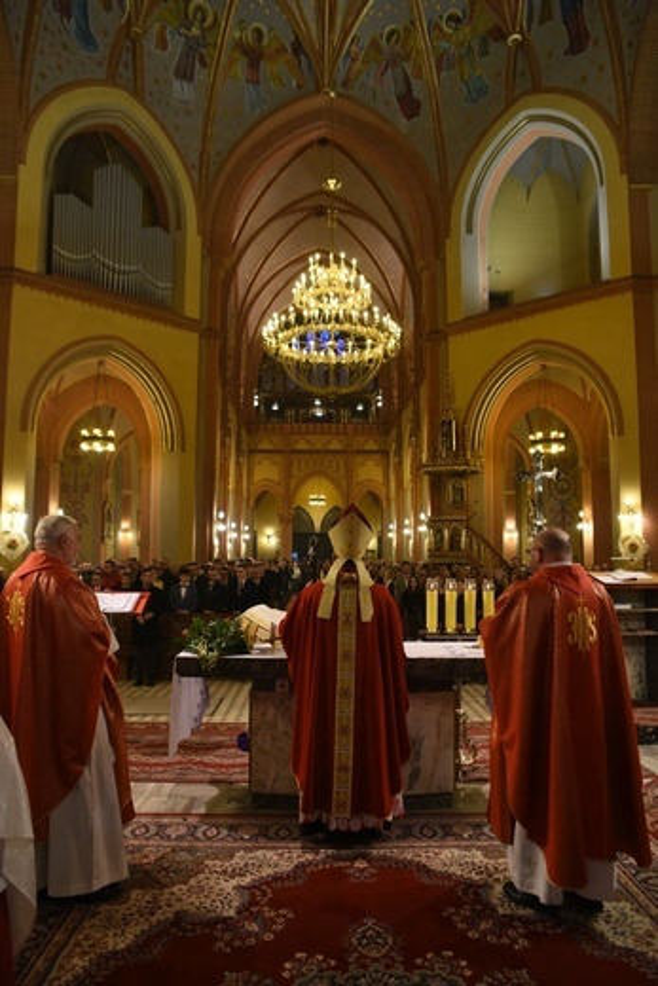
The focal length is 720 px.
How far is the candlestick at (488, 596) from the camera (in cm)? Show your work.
Edge pixels: (487, 578), (487, 617)
True size ~ 27.6 cm
Apparent size = 617 - 578 = 39 px
Distance from the camera = focal length * true size / apparent size = 720 * 27.6 / 39 = 509.5 cm
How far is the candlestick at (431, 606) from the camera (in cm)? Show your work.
Edge pixels: (432, 577), (431, 635)
True size ~ 41.5 cm
Apparent size = sqrt((432 - 431)**2 + (635 - 577)**2) = 58 px
Distance from the camera = focal length * true size / apparent size = 720 * 41.5 / 58 = 515.2 cm
